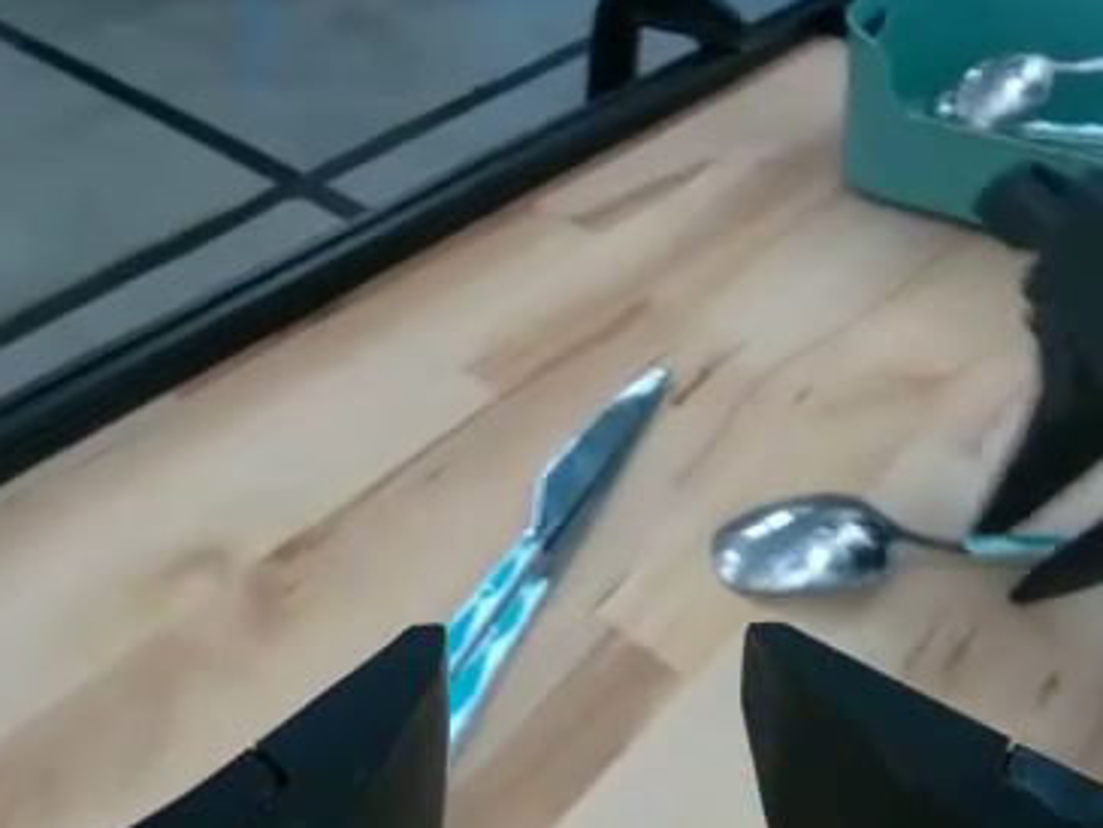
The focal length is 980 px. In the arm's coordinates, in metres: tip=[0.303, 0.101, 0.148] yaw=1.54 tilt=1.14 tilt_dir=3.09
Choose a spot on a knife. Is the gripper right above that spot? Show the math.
Knife: at (530, 566)
Spot straight below the gripper: below the picture
Offset right in the picture ≈ 0.003 m
Offset up in the picture ≈ 0.146 m
Picture right, in the arm's axes = (cos(yaw), sin(yaw)) = (cos(1.54), sin(1.54)) = (0.031, 1.000)
Picture up, in the arm's axes = (-sin(yaw), cos(yaw)) = (-1.000, 0.031)
Move = offset right * picture right + offset up * picture up = 0.003 * (0.031, 1.000) + 0.146 * (-1.000, 0.031) = (-0.146, 0.008) m
Goal = tip + move = (0.303, 0.101) + (-0.146, 0.008) = (0.157, 0.109) m
Length of the move = sqrt((-0.146)^2 + 0.008^2) = 0.146 m
Lined up (within 0.02 m)? 0.146 >= 0.02, so no
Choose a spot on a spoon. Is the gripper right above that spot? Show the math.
Spoon: at (817, 545)
Spot straight below the gripper: below the picture
Offset right in the picture ≈ 0.096 m
Offset up in the picture ≈ 0.153 m
Picture right, in the arm's axes = (cos(yaw), sin(yaw)) = (cos(1.54), sin(1.54)) = (0.031, 1.000)
Picture up, in the arm's axes = (-sin(yaw), cos(yaw)) = (-1.000, 0.031)
Move = offset right * picture right + offset up * picture up = 0.096 * (0.031, 1.000) + 0.153 * (-1.000, 0.031) = (-0.150, 0.101) m
Goal = tip + move = (0.303, 0.101) + (-0.150, 0.101) = (0.153, 0.202) m
Length of the move = sqrt((-0.150)^2 + 0.101^2) = 0.181 m
Lined up (within 0.02 m)? 0.181 >= 0.02, so no
